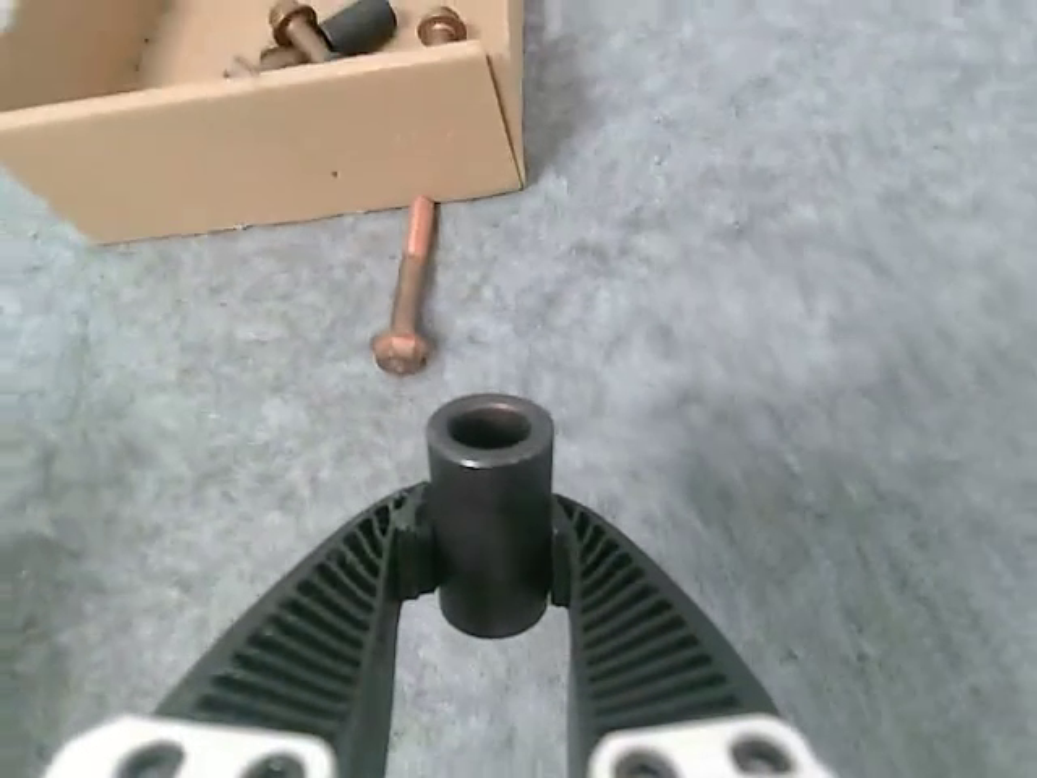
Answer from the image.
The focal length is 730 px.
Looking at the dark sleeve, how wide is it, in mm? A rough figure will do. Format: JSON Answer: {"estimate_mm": 20}
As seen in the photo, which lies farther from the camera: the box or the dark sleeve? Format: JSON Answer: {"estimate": "box"}
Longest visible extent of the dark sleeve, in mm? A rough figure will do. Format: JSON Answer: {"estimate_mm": 42}
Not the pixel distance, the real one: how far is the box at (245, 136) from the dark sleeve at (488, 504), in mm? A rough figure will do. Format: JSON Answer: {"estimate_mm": 201}
